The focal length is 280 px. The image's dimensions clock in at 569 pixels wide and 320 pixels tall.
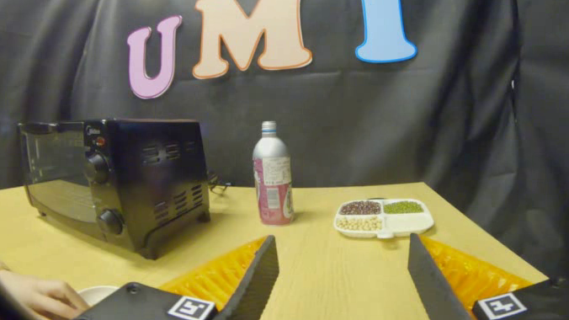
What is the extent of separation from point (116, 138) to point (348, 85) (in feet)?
1.982

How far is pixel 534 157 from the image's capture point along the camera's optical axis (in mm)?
567

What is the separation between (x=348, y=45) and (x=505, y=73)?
495mm

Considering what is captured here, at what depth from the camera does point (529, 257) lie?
1.966ft

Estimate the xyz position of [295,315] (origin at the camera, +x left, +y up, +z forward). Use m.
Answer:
(0.000, -0.176, 0.233)

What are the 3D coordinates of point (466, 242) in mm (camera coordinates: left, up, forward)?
(-240, -141, 306)

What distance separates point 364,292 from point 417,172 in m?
0.585

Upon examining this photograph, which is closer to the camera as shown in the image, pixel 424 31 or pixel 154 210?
pixel 154 210

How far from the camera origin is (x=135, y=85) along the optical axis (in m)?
0.918

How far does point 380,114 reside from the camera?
718mm

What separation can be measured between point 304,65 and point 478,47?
0.526 m

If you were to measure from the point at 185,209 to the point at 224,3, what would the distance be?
0.722 m

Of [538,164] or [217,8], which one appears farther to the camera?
[217,8]

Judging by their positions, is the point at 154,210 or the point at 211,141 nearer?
the point at 154,210

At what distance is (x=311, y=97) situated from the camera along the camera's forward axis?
750mm

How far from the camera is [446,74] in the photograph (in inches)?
24.65

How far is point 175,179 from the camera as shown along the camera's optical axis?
44.3cm

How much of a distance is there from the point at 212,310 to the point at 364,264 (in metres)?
0.282

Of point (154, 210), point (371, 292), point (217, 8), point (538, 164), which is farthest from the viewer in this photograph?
point (217, 8)

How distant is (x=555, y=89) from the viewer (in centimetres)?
43.8

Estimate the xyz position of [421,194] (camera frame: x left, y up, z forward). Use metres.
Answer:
(-0.322, -0.102, 0.601)

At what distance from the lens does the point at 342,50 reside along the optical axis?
0.694 meters

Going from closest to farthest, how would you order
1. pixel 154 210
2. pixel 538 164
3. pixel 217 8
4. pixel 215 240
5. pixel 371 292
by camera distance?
1. pixel 371 292
2. pixel 154 210
3. pixel 215 240
4. pixel 538 164
5. pixel 217 8
